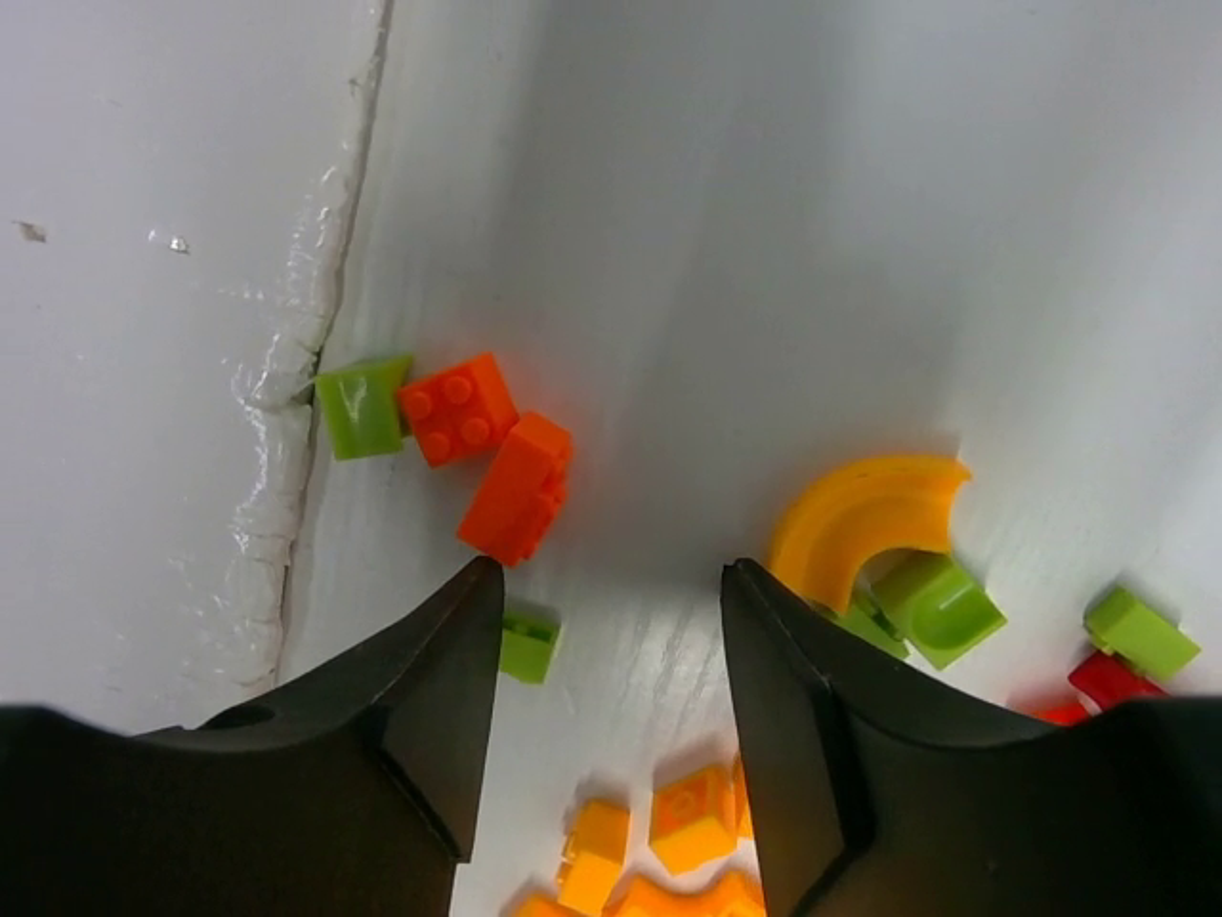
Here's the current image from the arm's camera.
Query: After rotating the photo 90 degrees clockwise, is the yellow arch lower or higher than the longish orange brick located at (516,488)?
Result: Lower
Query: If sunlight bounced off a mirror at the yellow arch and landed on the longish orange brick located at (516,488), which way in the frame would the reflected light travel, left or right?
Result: Left
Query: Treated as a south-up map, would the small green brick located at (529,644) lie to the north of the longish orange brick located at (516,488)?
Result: Yes
